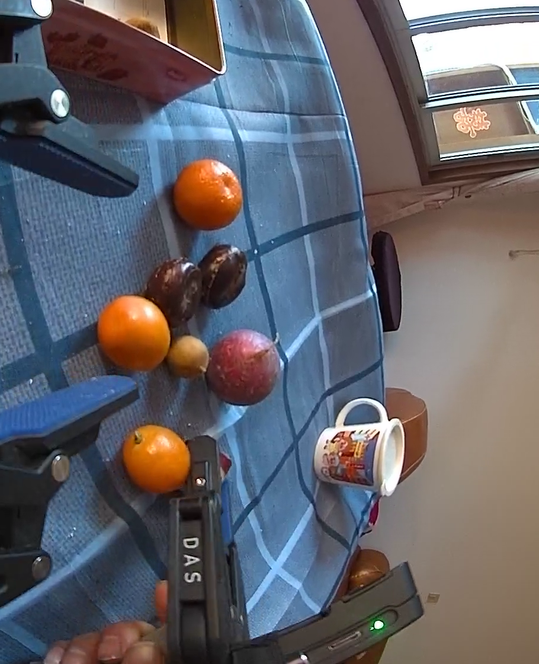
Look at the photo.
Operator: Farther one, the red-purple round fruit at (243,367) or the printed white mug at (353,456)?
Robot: The printed white mug.
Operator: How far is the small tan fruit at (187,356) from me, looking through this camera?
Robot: Approximately 203 millimeters.
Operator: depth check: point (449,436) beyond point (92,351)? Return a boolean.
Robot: True
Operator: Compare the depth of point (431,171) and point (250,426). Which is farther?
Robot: Point (431,171).
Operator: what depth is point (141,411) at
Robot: Approximately 193 millimeters.
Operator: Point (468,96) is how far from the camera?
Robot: Approximately 1327 millimeters.
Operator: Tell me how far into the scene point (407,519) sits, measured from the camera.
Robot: Approximately 2197 millimeters.
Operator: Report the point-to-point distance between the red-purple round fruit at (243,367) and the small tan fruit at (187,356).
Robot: Approximately 38 millimeters.
